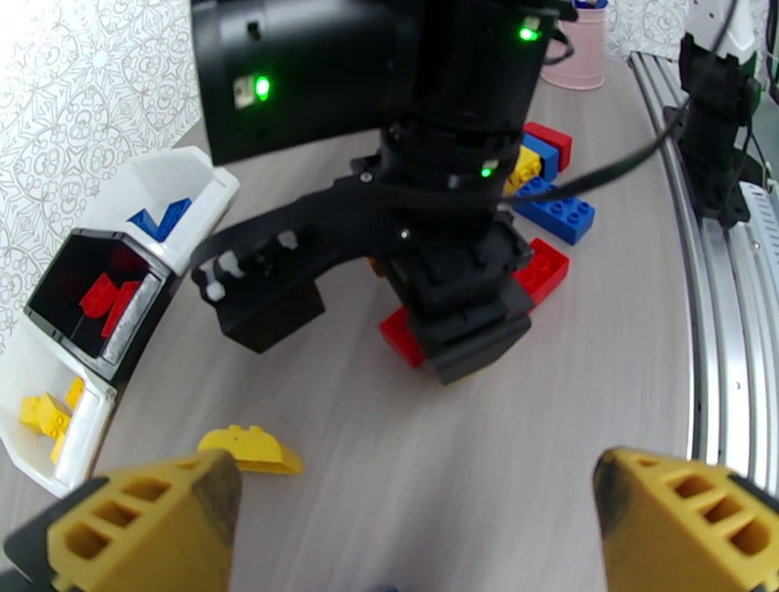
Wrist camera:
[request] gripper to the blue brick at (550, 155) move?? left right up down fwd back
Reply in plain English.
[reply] 12.3 centimetres right, 3.3 centimetres up and 28.1 centimetres forward, relative to the hand.
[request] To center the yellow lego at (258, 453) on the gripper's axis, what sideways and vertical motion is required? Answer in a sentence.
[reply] To line the gripper up with the yellow lego at (258, 453) in its own frame, it should move 9.1 centimetres left and 10.3 centimetres down.
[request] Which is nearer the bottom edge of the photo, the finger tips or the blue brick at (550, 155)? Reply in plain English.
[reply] The finger tips are closer to the bottom edge than the blue brick at (550, 155).
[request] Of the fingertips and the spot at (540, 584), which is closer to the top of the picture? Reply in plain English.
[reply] The fingertips are nearer the top of the picture than the spot at (540, 584).
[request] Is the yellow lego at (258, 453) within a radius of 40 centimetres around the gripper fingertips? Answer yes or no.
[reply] yes
